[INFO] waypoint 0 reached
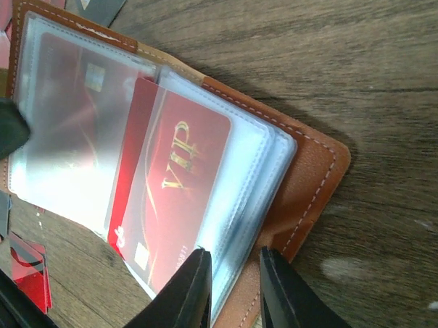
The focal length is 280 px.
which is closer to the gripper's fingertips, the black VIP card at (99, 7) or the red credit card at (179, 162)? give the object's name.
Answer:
red credit card
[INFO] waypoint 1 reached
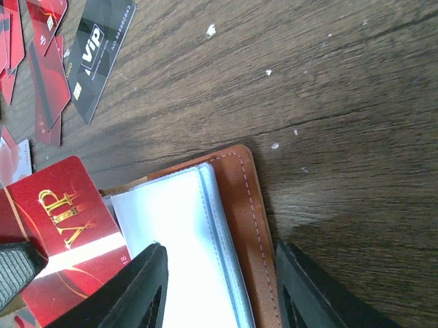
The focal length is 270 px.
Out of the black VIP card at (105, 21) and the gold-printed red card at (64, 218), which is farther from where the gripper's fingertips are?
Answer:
black VIP card
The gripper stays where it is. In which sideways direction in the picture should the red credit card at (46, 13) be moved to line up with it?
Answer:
right
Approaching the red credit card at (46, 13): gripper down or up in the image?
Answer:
up
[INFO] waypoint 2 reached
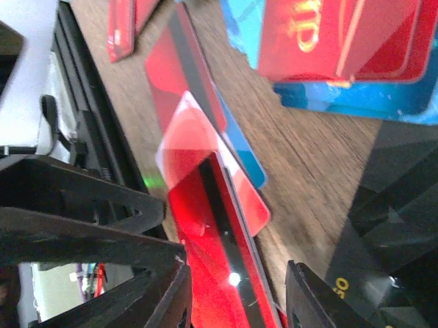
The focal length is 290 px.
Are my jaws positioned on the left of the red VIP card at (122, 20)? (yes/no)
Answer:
No.
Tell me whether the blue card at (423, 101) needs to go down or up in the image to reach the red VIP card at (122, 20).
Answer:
up
